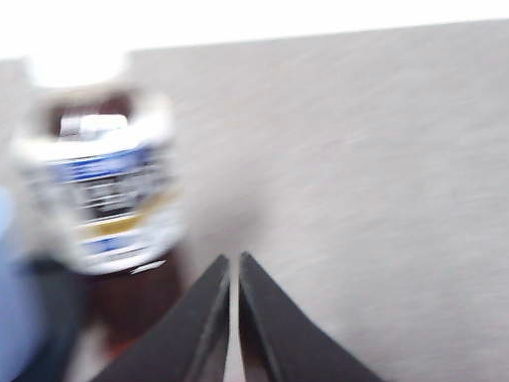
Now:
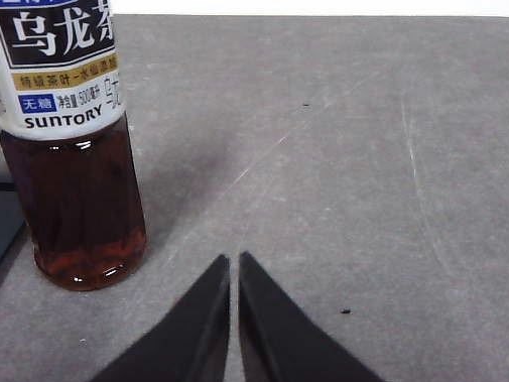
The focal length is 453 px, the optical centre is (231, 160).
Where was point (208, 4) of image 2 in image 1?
[224, 31]
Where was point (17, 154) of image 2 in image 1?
[85, 280]
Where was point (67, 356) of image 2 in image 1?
out of view
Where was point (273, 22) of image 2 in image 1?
[290, 43]
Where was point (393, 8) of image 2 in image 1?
[410, 19]
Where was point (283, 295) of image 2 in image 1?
on the gripper
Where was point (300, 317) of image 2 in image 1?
on the gripper
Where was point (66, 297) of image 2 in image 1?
out of view
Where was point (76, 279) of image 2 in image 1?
hidden
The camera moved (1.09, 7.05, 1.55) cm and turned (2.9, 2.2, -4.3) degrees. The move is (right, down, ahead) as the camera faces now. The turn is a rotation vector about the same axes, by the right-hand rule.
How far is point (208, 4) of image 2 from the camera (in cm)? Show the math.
Same point in image 1: (224, 31)
Lens distortion: small
Without the rotation = (224, 31) rotated by (-2.9, -2.2, 4.3) degrees = (216, 55)
Disparity in y = 55 - 4 = 51 px
Pixels from centre = 55 - 160 = -105 px
Depth = (focal length · move down - pixels from centre · move ahead) / disparity = (453 · 7.05 - (-105) · 1.55) / 51 = (3193.65 - (-162.75)) / 51 = 3356.4 / 51 = 65.8 cm
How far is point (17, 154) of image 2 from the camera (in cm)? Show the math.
Same point in image 1: (85, 280)
Lens distortion: small
Without the rotation = (85, 280) rotated by (-2.9, -2.2, 4.3) degrees = (54, 294)
Disparity in y = 294 - 154 = 140 px
Pixels from centre = 294 - 160 = 134 px
Depth = (focal length · move down - pixels from centre · move ahead) / disparity = (453 · 7.05 - 134 · 1.55) / 140 = (3193.65 - 207.7) / 140 = 2985.95 / 140 = 21.3 cm
